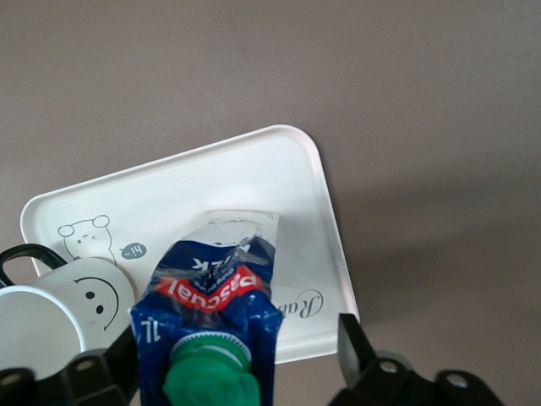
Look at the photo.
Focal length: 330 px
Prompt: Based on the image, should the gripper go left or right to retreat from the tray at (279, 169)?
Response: left

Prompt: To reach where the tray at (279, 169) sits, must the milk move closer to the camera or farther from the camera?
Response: farther

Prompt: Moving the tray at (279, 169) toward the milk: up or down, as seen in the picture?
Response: down

